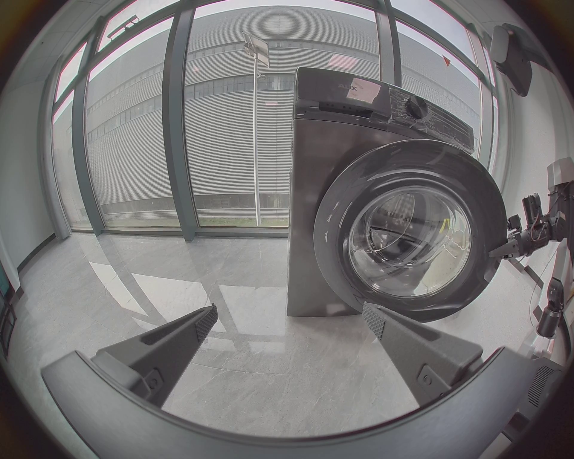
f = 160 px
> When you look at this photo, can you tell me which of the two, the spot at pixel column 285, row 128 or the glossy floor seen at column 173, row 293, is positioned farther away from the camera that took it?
My answer is the spot at pixel column 285, row 128.
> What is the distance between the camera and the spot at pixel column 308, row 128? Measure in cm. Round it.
Close to 30 cm.
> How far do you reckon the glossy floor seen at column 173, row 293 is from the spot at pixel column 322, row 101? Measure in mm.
~1016 mm
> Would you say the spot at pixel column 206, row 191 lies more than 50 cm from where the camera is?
yes
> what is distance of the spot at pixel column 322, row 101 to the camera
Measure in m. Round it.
That's 0.26 m.
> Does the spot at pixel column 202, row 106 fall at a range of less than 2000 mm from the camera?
yes
